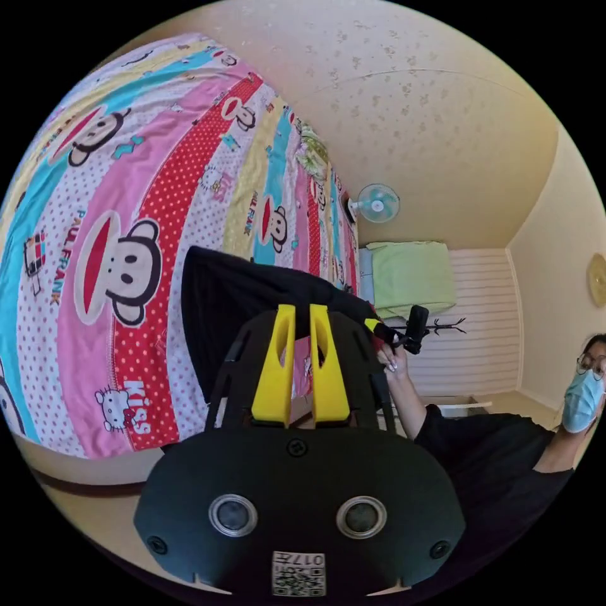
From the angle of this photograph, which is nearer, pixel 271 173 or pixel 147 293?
pixel 147 293

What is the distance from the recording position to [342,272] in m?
1.162

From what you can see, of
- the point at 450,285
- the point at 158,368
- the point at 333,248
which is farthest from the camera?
the point at 450,285

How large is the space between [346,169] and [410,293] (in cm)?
153.3

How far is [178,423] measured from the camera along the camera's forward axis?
0.268 meters

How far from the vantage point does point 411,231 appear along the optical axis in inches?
70.60

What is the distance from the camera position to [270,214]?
1.931 ft

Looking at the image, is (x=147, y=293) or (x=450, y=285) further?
(x=450, y=285)

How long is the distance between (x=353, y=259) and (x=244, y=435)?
4.853 feet

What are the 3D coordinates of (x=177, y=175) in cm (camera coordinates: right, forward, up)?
(-30.6, 28.0, 32.1)

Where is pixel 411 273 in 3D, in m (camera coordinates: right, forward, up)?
(1.285, 1.903, 0.438)

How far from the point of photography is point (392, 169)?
1122 millimetres

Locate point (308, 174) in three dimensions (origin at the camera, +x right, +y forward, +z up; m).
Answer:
(0.016, 0.870, 0.796)

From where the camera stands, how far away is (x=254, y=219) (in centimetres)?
52.2

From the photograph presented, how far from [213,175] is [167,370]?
19.69 inches

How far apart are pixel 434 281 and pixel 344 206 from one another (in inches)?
55.93

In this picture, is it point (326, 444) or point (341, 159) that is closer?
point (326, 444)

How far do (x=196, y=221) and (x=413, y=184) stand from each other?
5.872ft

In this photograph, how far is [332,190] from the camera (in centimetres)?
115.6

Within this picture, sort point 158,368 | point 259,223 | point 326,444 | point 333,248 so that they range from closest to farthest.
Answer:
1. point 326,444
2. point 158,368
3. point 259,223
4. point 333,248

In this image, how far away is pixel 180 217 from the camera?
0.309 meters

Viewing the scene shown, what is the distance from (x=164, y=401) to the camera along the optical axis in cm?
25.4

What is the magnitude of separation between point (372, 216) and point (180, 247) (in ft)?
4.989
